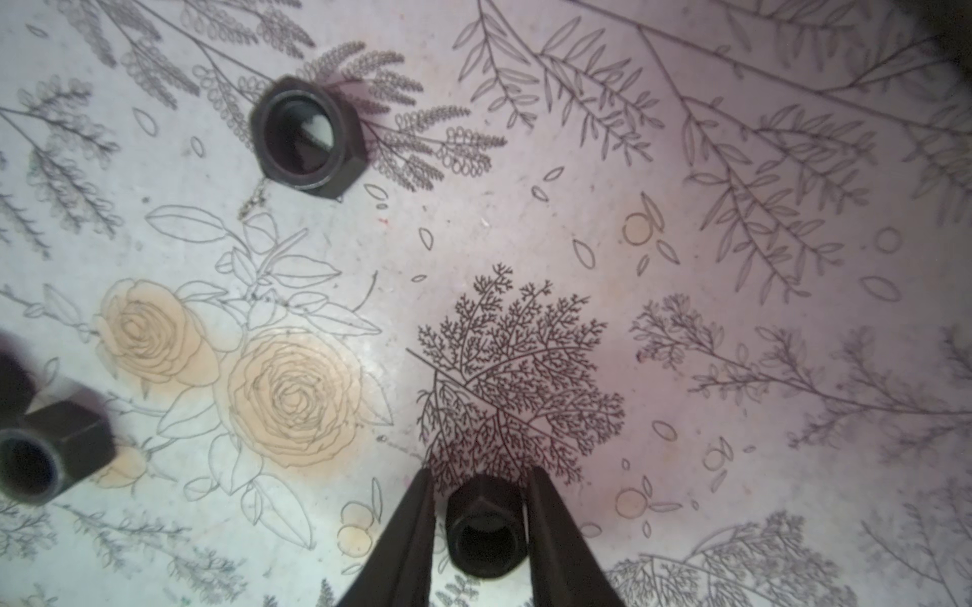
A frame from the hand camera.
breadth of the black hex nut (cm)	2
